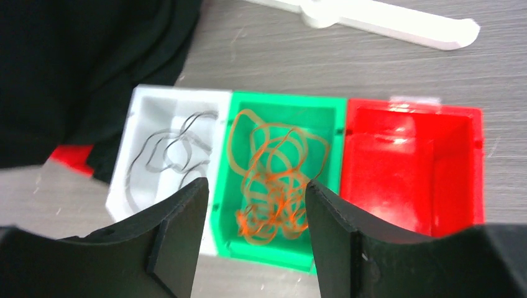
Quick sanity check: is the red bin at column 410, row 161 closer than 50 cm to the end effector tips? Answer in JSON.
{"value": true}
